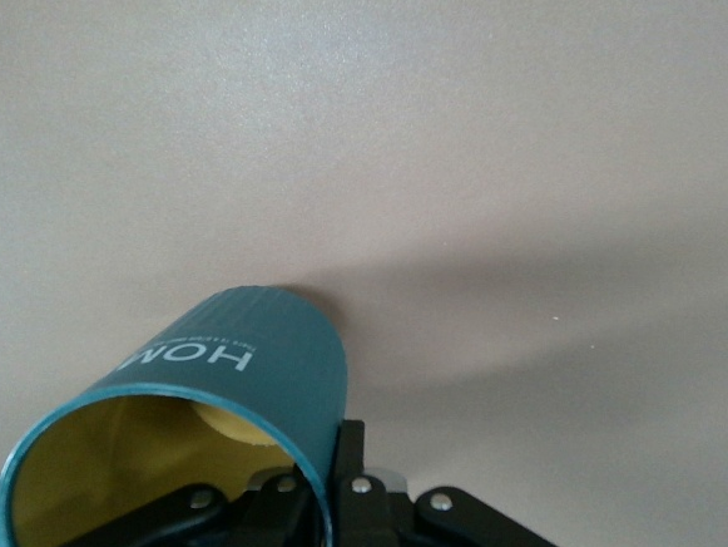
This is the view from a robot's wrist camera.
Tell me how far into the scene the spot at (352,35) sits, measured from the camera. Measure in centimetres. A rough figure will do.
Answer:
Approx. 20 cm.
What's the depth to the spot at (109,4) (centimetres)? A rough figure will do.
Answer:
Approx. 20 cm.
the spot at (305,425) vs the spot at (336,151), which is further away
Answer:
The spot at (336,151).
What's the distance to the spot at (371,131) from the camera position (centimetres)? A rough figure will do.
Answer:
Approx. 20 cm.
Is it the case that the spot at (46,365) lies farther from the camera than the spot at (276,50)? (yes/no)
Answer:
Yes.
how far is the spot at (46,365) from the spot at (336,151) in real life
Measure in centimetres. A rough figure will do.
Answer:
Approx. 18 cm.
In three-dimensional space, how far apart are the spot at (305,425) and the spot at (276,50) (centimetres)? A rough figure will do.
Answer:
Approx. 15 cm.
